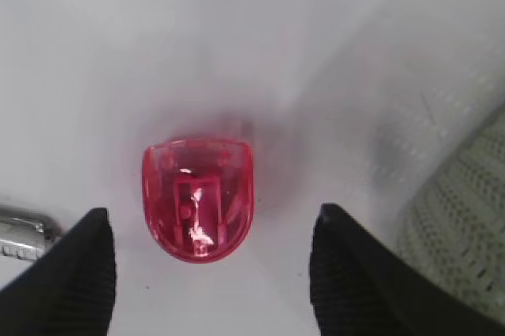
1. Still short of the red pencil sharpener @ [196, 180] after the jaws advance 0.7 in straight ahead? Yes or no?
yes
